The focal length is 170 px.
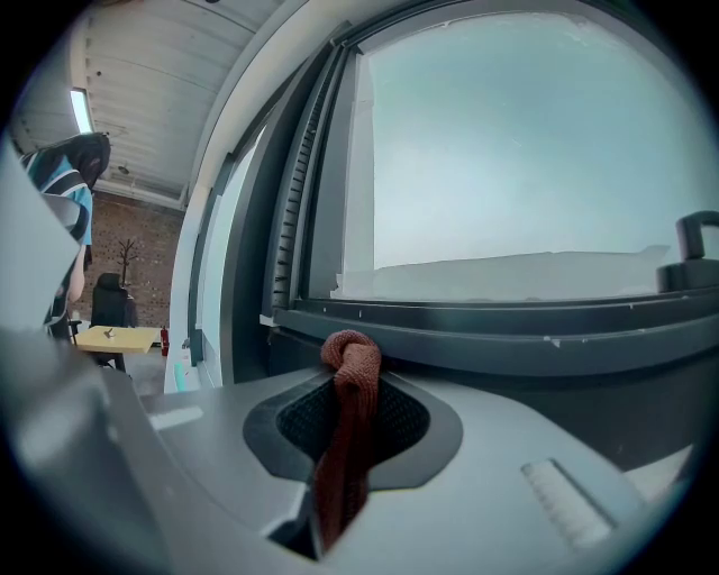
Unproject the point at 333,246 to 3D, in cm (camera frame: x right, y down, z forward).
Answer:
(-3.4, -4.3, 21.0)

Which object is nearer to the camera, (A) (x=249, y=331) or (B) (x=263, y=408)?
(B) (x=263, y=408)

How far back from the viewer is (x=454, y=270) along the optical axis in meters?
0.144

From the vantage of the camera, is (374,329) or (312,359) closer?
(374,329)

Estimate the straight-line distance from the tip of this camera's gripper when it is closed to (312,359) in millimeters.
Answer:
48

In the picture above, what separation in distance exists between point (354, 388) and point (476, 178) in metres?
0.209

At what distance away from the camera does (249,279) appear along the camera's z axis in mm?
166

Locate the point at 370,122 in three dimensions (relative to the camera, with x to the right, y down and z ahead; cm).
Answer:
(1.8, -27.1, 22.7)

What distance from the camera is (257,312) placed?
0.554ft

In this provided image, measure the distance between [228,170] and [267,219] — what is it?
2.134m

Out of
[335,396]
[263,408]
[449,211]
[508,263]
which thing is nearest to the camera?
[263,408]

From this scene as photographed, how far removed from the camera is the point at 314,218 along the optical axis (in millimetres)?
187

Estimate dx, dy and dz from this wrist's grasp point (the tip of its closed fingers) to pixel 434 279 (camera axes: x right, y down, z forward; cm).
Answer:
(7.8, -5.4, 4.8)

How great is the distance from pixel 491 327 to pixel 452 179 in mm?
157

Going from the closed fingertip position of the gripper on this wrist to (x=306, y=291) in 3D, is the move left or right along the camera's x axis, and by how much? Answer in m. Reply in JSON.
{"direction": "left", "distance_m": 0.051}

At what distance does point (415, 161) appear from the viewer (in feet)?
0.580

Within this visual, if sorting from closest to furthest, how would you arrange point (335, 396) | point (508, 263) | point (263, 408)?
point (263, 408)
point (335, 396)
point (508, 263)

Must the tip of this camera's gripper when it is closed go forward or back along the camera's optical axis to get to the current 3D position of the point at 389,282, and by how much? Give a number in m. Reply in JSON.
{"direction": "forward", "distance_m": 0.075}

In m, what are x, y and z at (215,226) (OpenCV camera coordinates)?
(-1.349, -0.504, 1.251)

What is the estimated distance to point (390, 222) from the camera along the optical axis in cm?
18.9

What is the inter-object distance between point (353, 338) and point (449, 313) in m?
0.058

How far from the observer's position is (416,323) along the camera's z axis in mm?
95

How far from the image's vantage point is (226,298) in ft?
0.559

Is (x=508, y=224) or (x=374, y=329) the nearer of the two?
(x=374, y=329)

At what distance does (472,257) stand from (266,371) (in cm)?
25.0

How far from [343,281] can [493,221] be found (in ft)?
0.587

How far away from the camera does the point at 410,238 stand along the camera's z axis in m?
0.173
